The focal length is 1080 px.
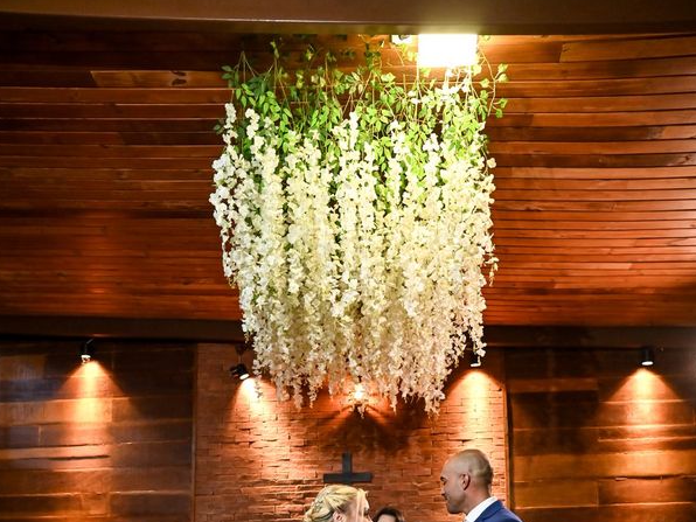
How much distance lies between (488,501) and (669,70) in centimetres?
206

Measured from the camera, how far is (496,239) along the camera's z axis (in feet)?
23.2

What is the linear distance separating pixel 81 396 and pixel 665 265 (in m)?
4.97

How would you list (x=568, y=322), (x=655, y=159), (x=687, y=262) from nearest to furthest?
(x=655, y=159), (x=687, y=262), (x=568, y=322)

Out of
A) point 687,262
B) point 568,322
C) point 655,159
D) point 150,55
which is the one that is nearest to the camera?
point 150,55

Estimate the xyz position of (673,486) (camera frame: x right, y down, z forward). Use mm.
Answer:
(2820, 1954, 9399)

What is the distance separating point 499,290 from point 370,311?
10.7ft

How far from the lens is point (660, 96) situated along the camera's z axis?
16.7 ft

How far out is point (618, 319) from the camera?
357 inches

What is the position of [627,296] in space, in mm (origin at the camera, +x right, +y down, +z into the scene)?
(2135, 267, 8269)

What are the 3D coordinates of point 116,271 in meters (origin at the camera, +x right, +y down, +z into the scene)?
(-1.66, 0.08, 7.75)

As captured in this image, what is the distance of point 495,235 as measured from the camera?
697 cm

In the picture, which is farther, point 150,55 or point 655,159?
point 655,159

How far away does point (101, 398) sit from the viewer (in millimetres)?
9306

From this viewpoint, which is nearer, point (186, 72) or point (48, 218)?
point (186, 72)

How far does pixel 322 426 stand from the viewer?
9308 mm

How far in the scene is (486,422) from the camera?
934 centimetres

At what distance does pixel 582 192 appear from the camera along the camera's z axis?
6.28m

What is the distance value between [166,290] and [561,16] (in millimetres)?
4701

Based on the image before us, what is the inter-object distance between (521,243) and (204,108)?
2.72m

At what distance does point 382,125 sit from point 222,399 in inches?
186

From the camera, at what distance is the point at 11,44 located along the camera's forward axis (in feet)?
15.4

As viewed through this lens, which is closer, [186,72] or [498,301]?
[186,72]
